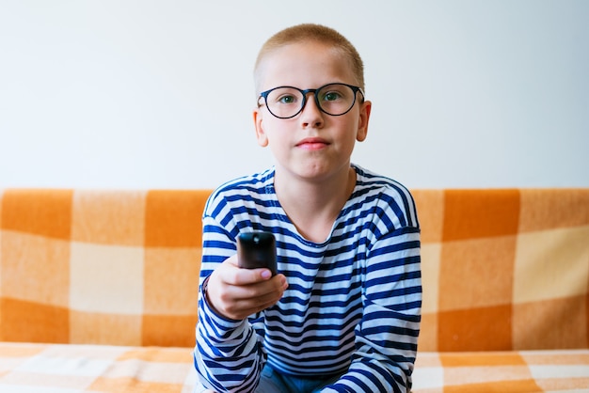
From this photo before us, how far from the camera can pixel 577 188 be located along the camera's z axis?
1519 millimetres

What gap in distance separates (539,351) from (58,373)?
3.75 ft

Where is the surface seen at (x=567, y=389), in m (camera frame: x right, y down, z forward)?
(0.57, 0.40, 1.26)

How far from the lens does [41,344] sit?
4.92 ft

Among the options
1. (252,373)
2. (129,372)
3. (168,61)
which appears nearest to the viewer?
(252,373)

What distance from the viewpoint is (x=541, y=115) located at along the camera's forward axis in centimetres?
160

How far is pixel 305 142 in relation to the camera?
89 centimetres

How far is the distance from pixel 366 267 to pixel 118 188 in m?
0.81

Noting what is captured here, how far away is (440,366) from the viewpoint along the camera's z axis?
1.40m

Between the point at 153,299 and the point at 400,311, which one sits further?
the point at 153,299

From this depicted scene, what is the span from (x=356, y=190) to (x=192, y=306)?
690 mm

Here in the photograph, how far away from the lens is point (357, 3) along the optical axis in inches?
61.7

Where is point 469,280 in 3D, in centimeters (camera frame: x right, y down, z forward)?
(44, 21, 150)

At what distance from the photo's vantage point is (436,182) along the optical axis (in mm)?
1615

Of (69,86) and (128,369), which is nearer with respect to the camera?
(128,369)

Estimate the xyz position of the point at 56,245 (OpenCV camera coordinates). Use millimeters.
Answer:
(-601, 125, 1533)

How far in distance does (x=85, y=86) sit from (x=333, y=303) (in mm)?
1001

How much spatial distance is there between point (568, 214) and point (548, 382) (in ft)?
1.42

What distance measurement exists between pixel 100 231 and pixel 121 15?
0.57 meters

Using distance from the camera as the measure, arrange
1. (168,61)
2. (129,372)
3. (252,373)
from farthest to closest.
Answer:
1. (168,61)
2. (129,372)
3. (252,373)

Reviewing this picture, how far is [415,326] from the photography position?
3.05 ft

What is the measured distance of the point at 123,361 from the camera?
140 centimetres
